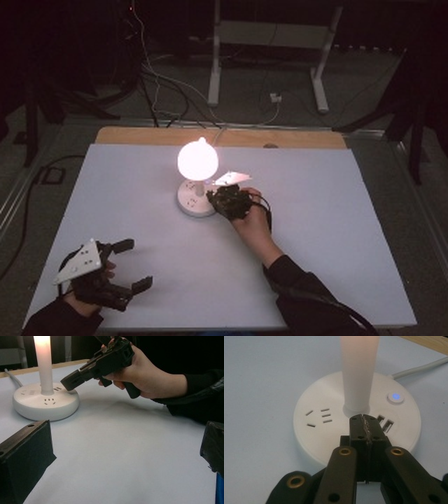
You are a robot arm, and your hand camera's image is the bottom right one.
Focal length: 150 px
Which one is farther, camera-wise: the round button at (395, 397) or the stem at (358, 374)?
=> round button
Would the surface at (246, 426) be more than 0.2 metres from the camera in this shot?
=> No.
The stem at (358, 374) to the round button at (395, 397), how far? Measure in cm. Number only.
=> 7.1
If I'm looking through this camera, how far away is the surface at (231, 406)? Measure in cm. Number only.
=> 18.9
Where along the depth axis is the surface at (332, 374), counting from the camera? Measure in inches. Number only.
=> 6.6
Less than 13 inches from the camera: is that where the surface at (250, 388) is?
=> Yes.
